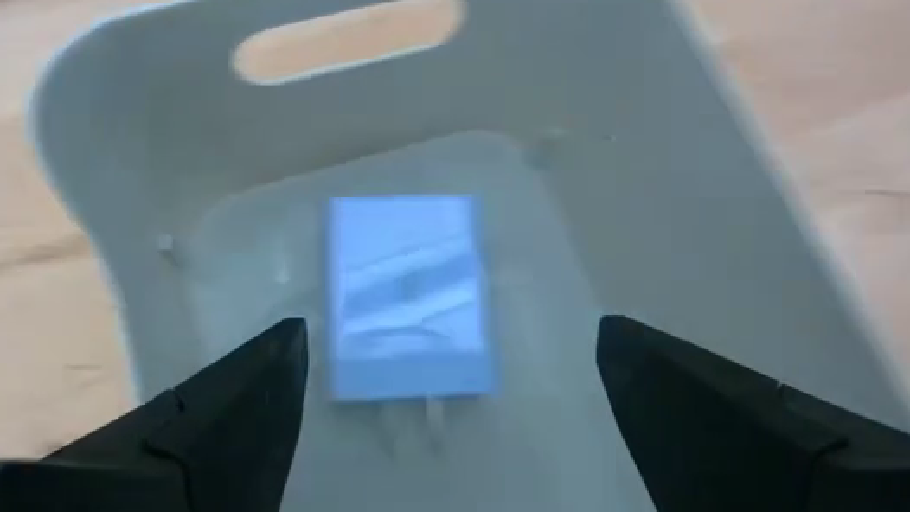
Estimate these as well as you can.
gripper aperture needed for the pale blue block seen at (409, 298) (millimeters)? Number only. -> 42
